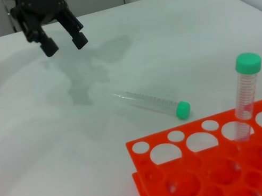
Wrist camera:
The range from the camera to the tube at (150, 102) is 0.468m.
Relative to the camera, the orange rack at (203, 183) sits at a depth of 0.265m.
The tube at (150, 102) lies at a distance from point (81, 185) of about 0.161m.
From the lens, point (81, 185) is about 0.367m away.
